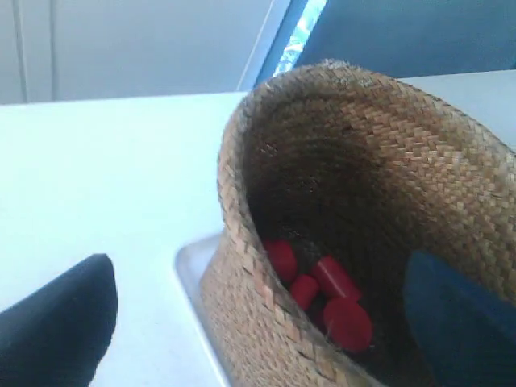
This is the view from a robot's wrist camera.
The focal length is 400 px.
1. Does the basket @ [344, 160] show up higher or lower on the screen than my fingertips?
higher
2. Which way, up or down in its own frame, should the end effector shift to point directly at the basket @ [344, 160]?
down
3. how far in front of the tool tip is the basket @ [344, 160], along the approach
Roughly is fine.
11 in
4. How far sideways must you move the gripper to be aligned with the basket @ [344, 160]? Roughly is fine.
3 in right
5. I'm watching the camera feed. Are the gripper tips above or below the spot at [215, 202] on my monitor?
below
